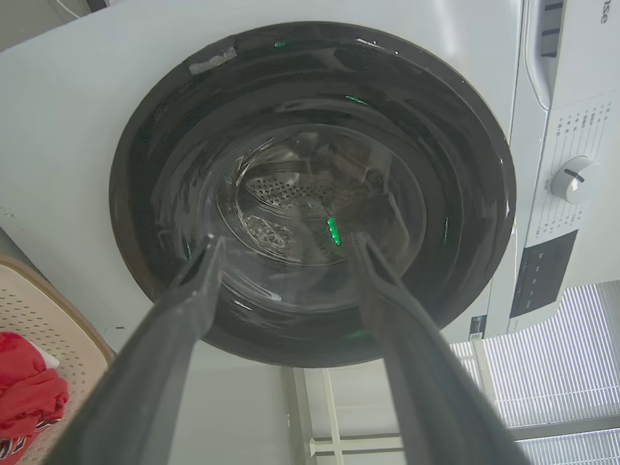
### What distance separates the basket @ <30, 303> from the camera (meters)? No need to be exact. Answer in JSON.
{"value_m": 0.39}

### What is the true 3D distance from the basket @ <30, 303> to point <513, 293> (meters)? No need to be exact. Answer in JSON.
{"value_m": 0.74}

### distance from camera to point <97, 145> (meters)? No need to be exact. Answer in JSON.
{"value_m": 0.37}

